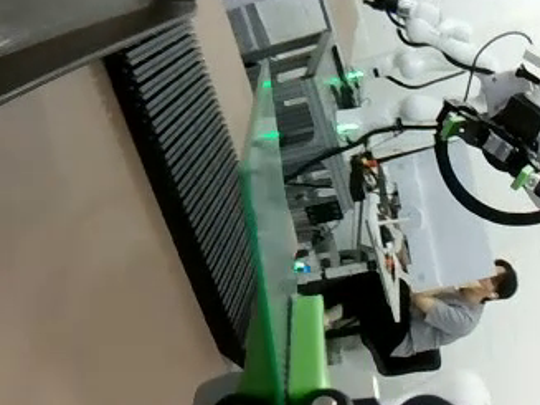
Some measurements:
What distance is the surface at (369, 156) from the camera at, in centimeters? Roughly 273.6 cm.
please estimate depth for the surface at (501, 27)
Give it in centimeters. Roughly 382.7 cm.
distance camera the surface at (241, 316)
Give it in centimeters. Roughly 62.7 cm.
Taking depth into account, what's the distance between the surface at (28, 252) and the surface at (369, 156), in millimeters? Roughly 2471 mm.
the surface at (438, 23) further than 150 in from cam No.
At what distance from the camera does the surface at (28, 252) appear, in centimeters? Roughly 35.3 cm.
